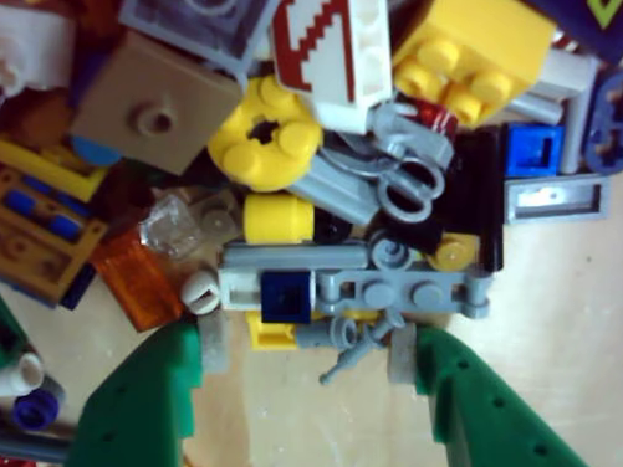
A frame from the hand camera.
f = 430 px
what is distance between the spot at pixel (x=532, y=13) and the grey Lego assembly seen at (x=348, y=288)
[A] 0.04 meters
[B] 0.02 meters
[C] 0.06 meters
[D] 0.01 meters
C
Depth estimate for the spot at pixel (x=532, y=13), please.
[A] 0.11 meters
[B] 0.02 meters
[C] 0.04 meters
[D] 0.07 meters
D
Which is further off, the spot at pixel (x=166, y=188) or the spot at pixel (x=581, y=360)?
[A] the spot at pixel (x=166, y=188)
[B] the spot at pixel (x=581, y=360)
B
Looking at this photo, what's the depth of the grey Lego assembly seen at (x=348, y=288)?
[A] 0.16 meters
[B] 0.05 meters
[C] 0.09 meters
C
